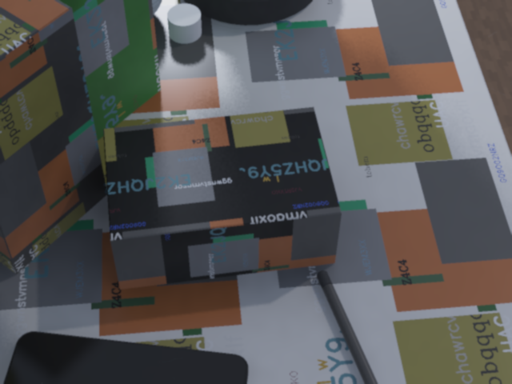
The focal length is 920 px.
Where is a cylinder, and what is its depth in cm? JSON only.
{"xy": [184, 23], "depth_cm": 81.3}
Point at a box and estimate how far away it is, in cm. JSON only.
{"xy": [219, 198], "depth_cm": 63.8}
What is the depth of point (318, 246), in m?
0.659
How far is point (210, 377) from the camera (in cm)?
61.3
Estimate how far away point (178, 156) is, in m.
0.661
